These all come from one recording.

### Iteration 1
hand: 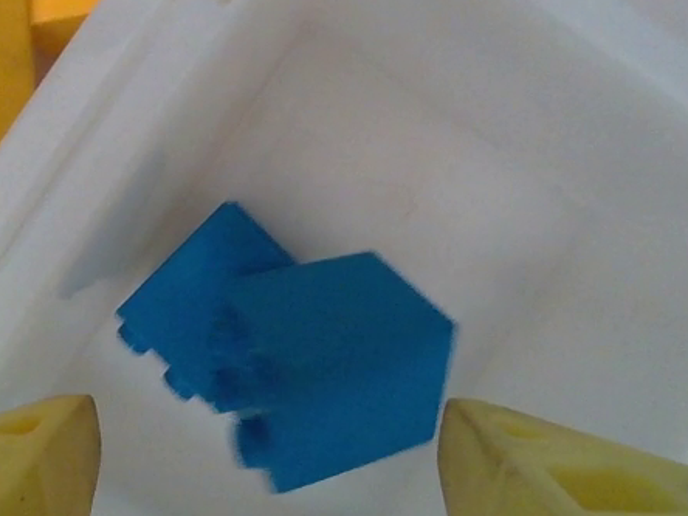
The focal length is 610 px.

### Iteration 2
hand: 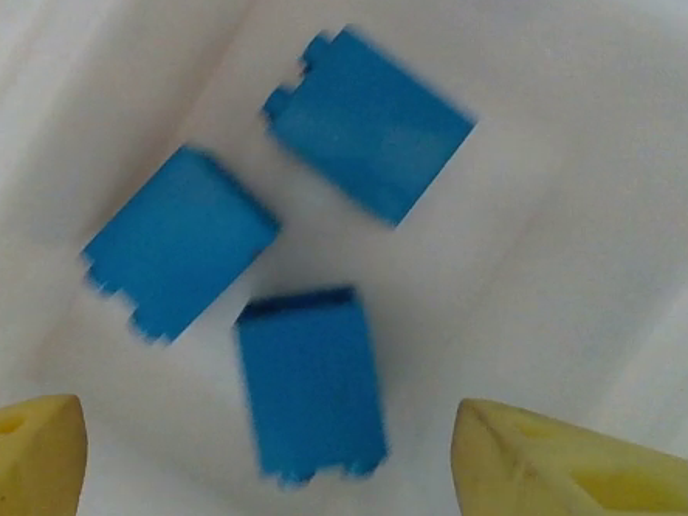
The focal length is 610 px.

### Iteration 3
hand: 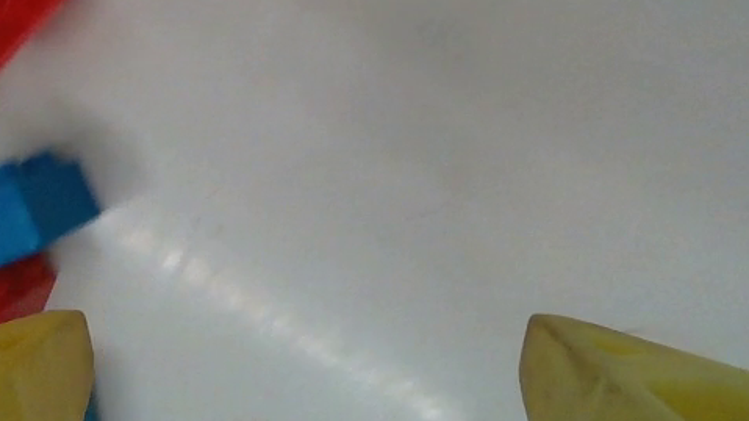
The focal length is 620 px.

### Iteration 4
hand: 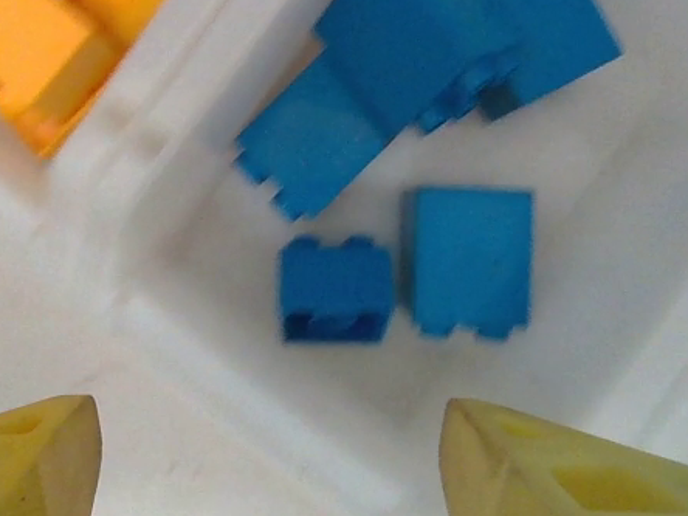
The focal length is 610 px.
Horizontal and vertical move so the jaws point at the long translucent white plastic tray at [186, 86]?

1.8 cm left and 3.8 cm up in the tool frame.

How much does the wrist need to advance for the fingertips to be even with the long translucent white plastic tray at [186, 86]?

Around 5.7 cm to go.

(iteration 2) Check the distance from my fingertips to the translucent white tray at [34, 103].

6.6 cm from the fingertips.

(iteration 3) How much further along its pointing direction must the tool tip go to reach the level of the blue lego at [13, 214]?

Approximately 6.0 cm.

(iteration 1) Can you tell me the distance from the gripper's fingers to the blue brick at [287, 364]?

Approximately 2.3 cm.

